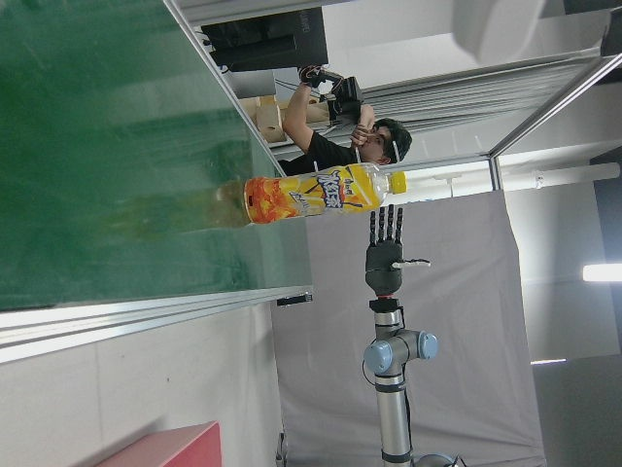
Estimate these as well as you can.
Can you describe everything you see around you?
The view is turned on its side and shows a drink bottle with a bright label standing on a shiny green tabletop. Behind it, a person in a dark top is holding a black device, and a robot arm with a black, human-like hand stands in front of a grey curtain. There is also a black screen near the person and a red object at the edge of the view.
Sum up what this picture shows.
A drink bottle stands on a green table, with a person and a robot arm with a human-like hand in the background, all seen sideways.
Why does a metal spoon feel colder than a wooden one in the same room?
Metal conducts heat away from your hand faster than wood does.
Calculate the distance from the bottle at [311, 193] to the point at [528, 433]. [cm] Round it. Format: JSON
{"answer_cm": 145}
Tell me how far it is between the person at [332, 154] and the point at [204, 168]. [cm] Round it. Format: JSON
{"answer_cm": 153}
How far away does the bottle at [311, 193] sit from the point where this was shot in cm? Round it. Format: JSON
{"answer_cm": 60}
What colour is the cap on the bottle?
Yellow.
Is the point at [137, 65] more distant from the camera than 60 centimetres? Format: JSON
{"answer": false}
